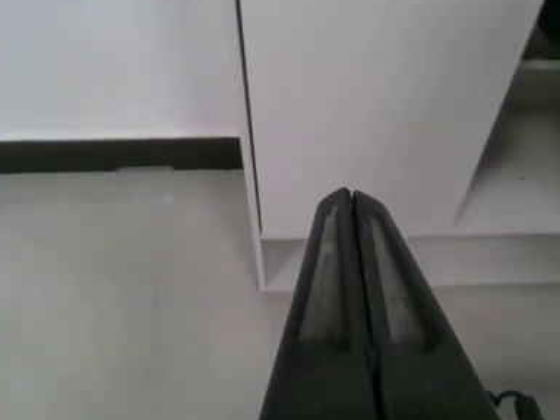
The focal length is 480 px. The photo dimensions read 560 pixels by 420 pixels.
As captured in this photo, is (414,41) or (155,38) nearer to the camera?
(414,41)

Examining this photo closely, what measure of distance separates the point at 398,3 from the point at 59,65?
421 millimetres

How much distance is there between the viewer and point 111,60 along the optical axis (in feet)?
1.850

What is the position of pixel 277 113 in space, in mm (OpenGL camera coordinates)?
(-2, 74, -372)

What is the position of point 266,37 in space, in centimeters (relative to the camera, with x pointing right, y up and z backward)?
(-0.8, 11.7, -32.9)

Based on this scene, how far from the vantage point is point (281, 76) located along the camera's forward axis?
13.77 inches

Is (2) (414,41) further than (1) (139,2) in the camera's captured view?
No

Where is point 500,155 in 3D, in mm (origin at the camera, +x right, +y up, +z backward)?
(259, 63, -543)

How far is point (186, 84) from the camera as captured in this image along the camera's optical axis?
0.584m

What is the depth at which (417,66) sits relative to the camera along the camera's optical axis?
13.54 inches

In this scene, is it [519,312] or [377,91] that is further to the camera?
[519,312]

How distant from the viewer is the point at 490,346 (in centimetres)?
50.0

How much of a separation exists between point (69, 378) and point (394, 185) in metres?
0.377

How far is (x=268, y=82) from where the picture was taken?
35.4 cm

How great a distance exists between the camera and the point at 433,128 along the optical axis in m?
0.383

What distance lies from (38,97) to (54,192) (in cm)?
12.2

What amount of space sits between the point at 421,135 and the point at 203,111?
31.3cm

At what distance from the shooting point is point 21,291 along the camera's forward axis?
0.556 metres

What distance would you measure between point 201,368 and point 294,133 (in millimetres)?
265

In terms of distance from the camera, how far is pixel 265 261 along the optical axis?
548 mm

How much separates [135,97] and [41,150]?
0.514 feet
